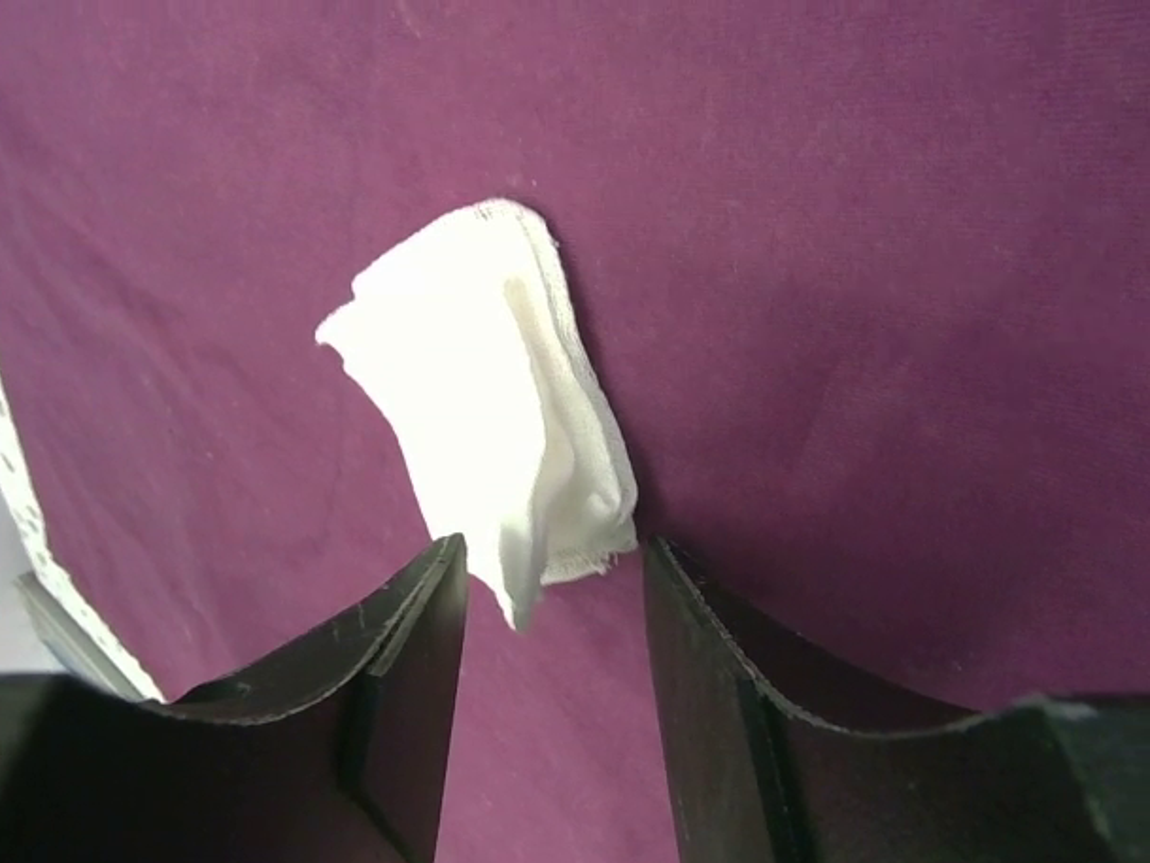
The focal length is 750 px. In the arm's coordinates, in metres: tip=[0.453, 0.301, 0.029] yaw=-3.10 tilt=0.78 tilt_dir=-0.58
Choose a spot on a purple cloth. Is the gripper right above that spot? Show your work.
Purple cloth: pixel (854, 235)
Going straight down, the gripper lands at: (553, 554)
Error right in the image ≈ 0.046 m
Error up in the image ≈ 0.066 m
Image right, in the arm's axes = (cos(yaw), sin(yaw)) = (cos(-3.10), sin(-3.10)) = (-0.999, -0.042)
Image up, in the arm's axes = (-sin(yaw), cos(yaw)) = (0.042, -0.999)
Move = error right * image right + error up * image up = 0.046 * (-0.999, -0.042) + 0.066 * (0.042, -0.999) = (-0.043, -0.068) m
Target = tip + move = (0.453, 0.301) + (-0.043, -0.068) = (0.410, 0.233) m
Distance to move = sqrt((-0.043)^2 + (-0.068)^2) = 0.080 m
Lined up (within 0.02 m)? 0.080 >= 0.02, so no
